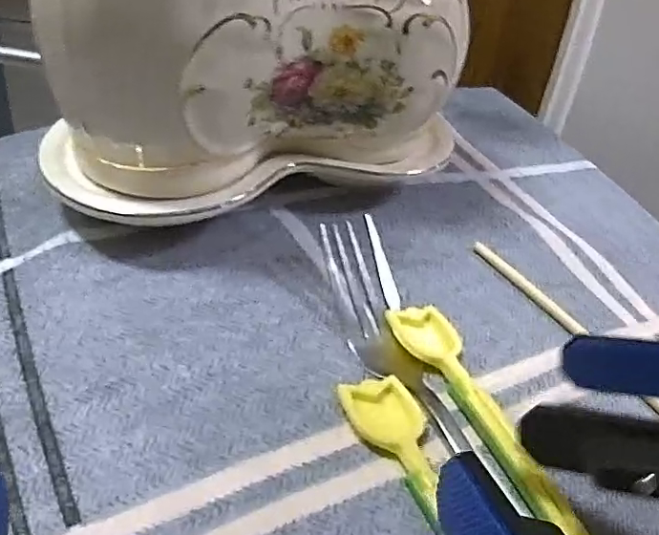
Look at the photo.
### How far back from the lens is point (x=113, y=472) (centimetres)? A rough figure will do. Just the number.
15

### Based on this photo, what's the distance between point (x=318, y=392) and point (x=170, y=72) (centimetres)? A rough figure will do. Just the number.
11

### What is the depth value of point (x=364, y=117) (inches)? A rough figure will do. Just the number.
9

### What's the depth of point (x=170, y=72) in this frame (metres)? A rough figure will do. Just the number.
0.17

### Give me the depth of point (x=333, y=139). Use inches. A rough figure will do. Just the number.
9

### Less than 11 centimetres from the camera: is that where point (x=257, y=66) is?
no

